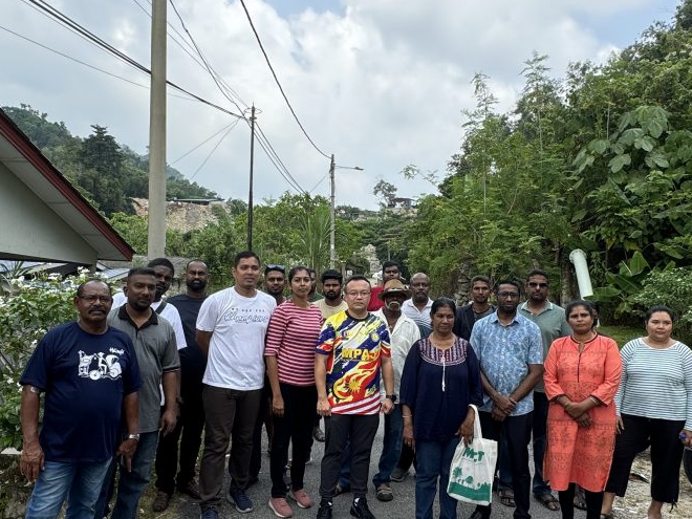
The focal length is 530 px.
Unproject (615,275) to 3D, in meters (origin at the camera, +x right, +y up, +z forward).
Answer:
(5.93, -0.36, 11.62)

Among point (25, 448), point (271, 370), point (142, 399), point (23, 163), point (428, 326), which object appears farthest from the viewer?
point (23, 163)

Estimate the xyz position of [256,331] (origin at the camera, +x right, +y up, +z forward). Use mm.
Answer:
(-670, -545, 3928)

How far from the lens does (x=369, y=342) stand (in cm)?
384

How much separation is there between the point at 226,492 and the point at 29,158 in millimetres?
4951

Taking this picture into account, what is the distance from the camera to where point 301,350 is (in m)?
3.96

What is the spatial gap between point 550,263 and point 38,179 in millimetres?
11105

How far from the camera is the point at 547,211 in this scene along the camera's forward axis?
12562mm

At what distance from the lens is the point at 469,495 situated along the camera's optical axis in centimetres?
351

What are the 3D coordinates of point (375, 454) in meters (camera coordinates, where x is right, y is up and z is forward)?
(0.32, -2.08, 5.52)

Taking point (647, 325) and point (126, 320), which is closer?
point (126, 320)

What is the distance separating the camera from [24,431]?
267cm

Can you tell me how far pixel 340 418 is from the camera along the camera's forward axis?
3.80m

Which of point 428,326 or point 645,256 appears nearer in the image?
point 428,326

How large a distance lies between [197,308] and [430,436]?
7.22 ft

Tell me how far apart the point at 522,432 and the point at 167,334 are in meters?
2.61

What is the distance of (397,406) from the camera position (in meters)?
4.58

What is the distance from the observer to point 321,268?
2161cm

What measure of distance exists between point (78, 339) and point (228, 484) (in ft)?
7.70

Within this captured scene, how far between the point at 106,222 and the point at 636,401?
731 cm

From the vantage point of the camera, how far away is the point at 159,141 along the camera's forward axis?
641cm

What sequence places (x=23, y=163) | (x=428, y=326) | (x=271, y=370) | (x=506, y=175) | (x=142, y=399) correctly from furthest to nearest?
1. (x=506, y=175)
2. (x=23, y=163)
3. (x=428, y=326)
4. (x=271, y=370)
5. (x=142, y=399)

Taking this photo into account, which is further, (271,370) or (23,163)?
(23,163)
